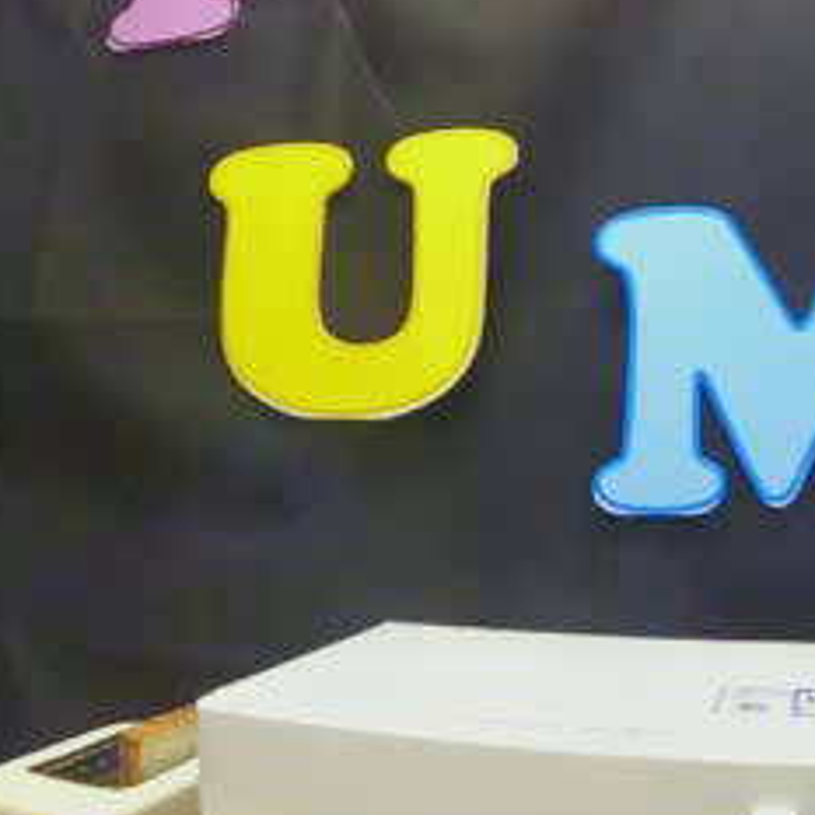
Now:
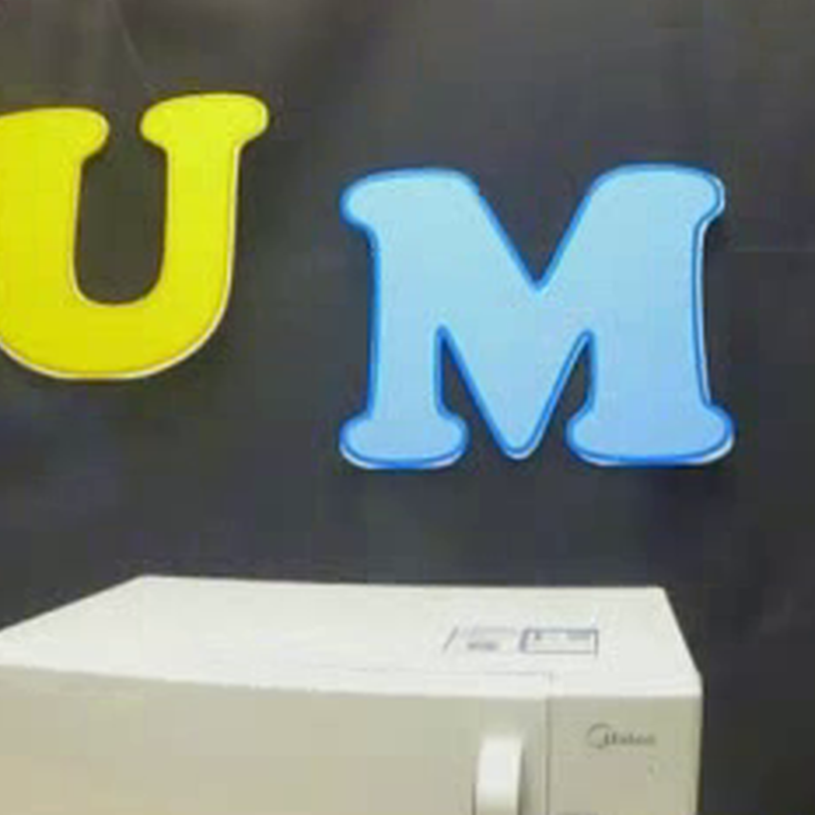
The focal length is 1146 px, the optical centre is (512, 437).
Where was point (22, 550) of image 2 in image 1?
[263, 590]
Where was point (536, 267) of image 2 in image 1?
[797, 308]
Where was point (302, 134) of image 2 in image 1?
[552, 170]
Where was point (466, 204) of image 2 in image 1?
[723, 242]
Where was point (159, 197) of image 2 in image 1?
[406, 234]
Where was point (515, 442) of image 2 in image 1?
[776, 490]
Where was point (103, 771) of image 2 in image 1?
out of view
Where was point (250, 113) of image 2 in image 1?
[498, 148]
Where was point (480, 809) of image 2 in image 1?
out of view
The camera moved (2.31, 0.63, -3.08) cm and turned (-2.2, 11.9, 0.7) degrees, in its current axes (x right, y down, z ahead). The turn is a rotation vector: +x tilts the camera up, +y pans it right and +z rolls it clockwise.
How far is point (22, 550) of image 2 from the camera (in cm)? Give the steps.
Same point in image 1: (263, 590)
Lens distortion: too large to triangulate
Depth ≈ 101.2 cm
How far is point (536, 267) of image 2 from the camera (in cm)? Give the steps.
Same point in image 1: (797, 308)
Lens distortion: too large to triangulate
Depth ≈ 101.2 cm
